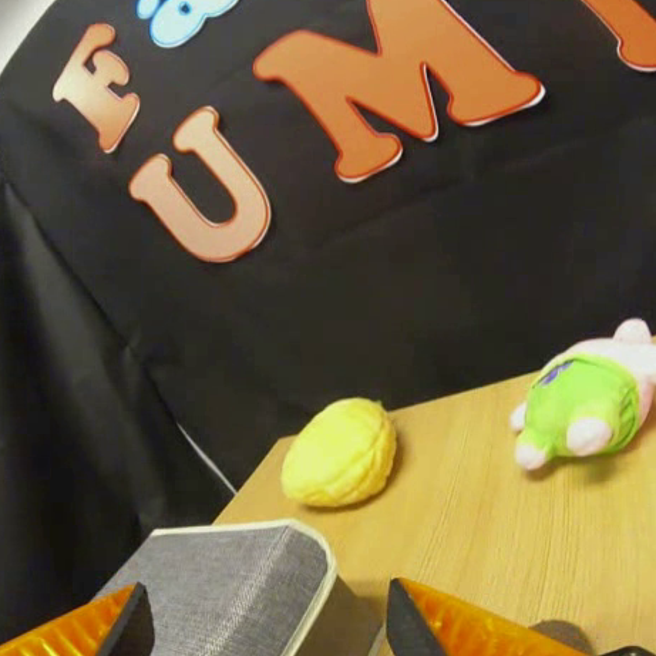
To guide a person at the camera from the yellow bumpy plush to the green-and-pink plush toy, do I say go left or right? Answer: Right.
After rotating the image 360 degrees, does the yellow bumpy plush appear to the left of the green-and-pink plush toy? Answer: Yes.
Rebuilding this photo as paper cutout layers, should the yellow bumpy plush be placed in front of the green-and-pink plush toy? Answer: No.
